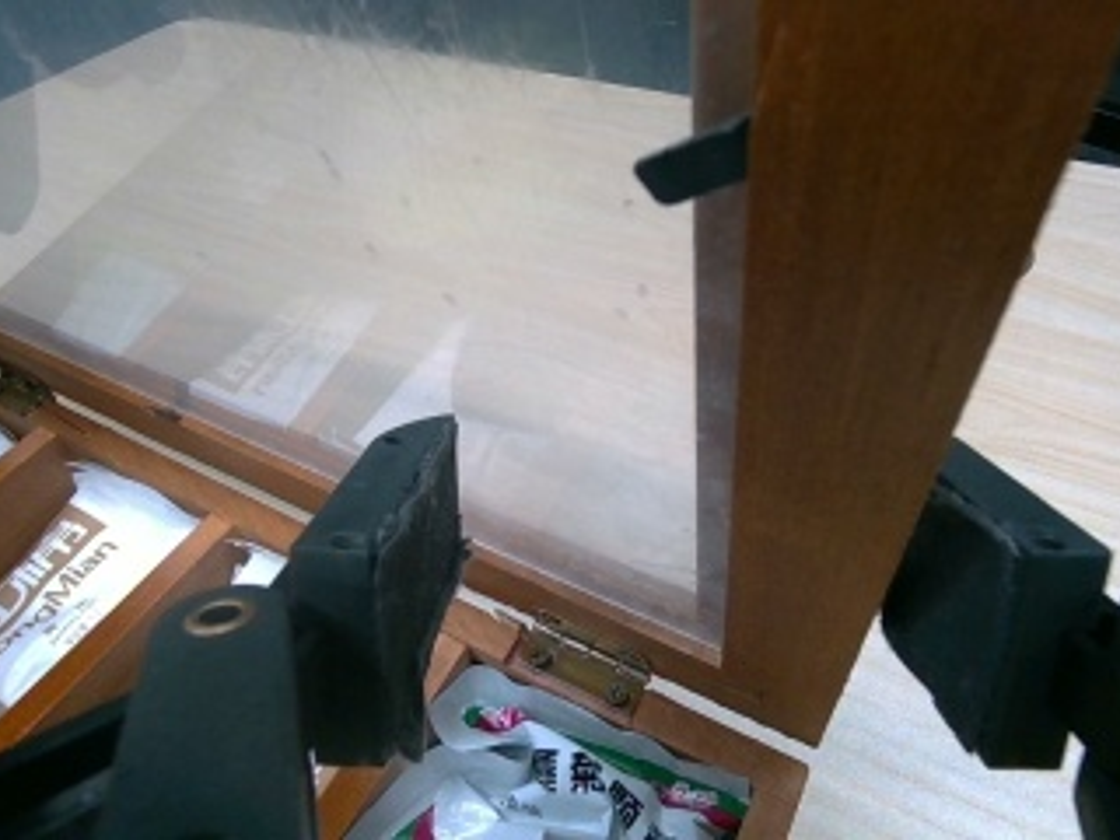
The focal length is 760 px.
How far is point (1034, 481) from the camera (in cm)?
22.1
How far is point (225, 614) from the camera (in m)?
0.066
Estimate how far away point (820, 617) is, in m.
0.083
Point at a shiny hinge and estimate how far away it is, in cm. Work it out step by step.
Location: (610, 673)
Edges: (524, 631), (643, 690)
Span in the image = √((643 − 524)² + (690 − 631)²) = 133 px
Actual span ≈ 2.5 cm
Depth = focal length × actual span / span in the image = 760 × 2.5 / 133 = 14.3 cm
